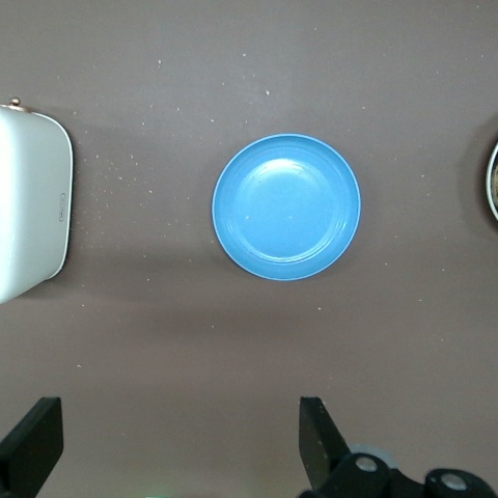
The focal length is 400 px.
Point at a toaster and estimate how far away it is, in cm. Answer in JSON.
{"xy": [4, 156], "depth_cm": 40.6}
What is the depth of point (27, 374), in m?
0.635
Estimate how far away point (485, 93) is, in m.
0.525
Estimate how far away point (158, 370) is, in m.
0.625
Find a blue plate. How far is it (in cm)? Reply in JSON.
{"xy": [285, 210], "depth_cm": 55.8}
